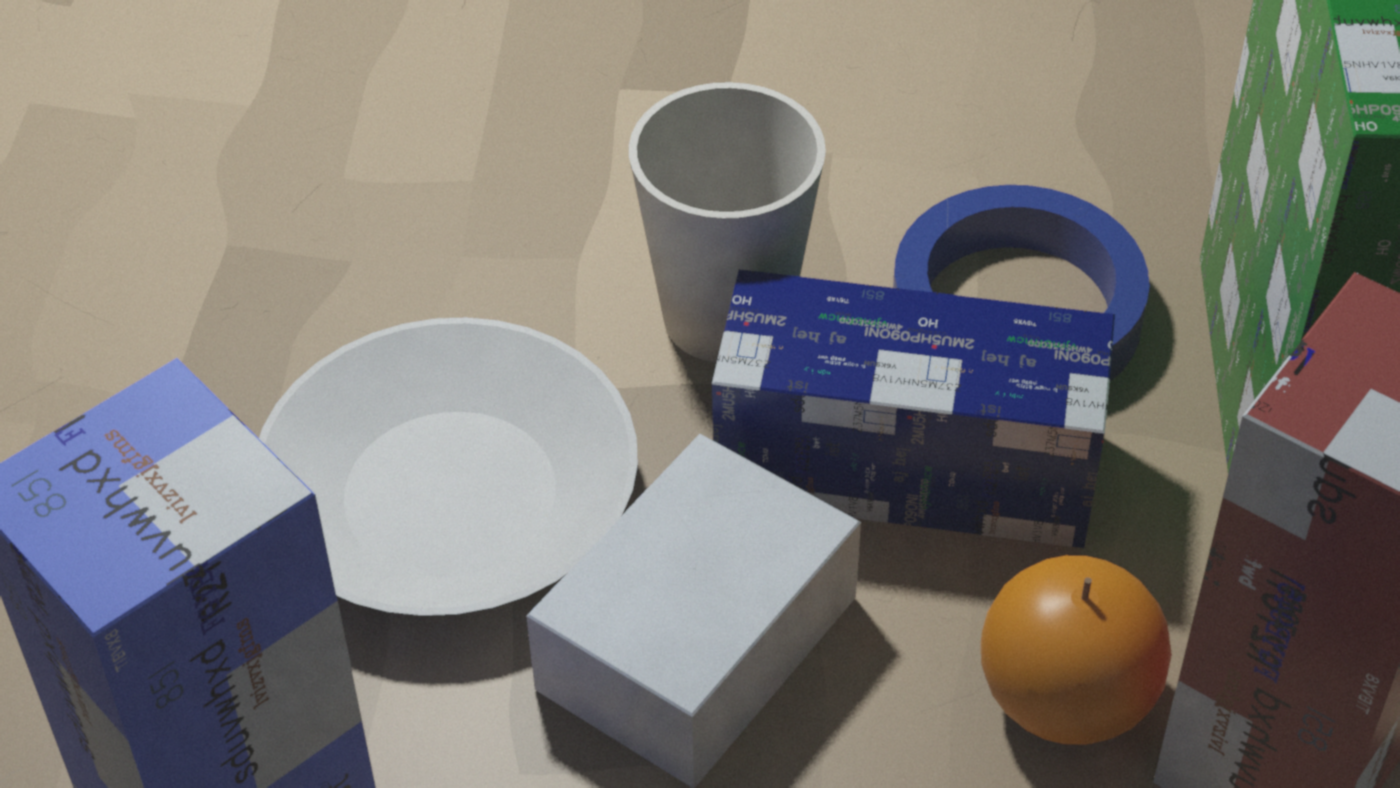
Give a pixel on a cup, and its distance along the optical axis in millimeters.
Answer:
(722,172), 979 millimeters

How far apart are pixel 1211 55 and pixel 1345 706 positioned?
0.43 meters

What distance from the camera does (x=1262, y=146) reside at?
0.89 meters

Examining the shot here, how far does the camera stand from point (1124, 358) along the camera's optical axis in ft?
3.19

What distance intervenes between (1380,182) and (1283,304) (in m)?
0.09

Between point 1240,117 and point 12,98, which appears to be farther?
point 12,98

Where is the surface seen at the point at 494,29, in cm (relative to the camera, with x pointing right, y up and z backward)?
(-9.5, 16.8, -111.9)

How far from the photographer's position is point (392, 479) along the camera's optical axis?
939 mm

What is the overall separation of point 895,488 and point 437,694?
18.6 cm

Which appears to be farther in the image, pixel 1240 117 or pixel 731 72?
pixel 731 72

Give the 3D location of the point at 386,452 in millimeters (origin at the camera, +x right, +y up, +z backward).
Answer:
(-122, -23, -948)

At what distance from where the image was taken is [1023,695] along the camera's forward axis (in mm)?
830

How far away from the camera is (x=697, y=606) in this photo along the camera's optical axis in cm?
84.6

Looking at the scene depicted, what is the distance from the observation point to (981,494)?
2.968 feet

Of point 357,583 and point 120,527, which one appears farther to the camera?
point 357,583

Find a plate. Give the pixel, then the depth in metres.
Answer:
[456,462], 0.944 metres

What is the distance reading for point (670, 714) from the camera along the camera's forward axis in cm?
82.5

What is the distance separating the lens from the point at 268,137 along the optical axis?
42.24 inches

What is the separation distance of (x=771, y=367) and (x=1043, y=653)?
14.8 cm
